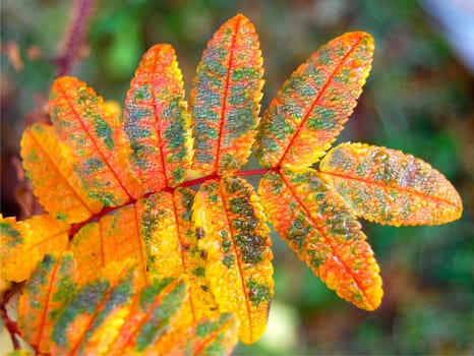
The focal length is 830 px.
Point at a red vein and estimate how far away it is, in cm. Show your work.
Position in the image: (238, 258)
Opposite edges: (220, 179), (252, 338)
Size in pixels = √((252 − 220)² + (338 − 179)²) = 162 px
Actual size ≈ 3.2 cm
Depth = focal length × actual size ÷ size in pixels = 830 × 3.2 ÷ 162 = 16.4 cm
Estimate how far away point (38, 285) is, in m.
0.166
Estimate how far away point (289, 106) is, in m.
0.170
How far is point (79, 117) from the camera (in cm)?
17.0
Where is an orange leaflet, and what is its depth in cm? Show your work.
Position in the image: (236, 251)
Opposite edges: (222, 178), (254, 341)
Size in pixels = √((254 − 222)² + (341 − 178)²) = 166 px
Actual size ≈ 3.3 cm
Depth = focal length × actual size ÷ size in pixels = 830 × 3.3 ÷ 166 = 16.5 cm
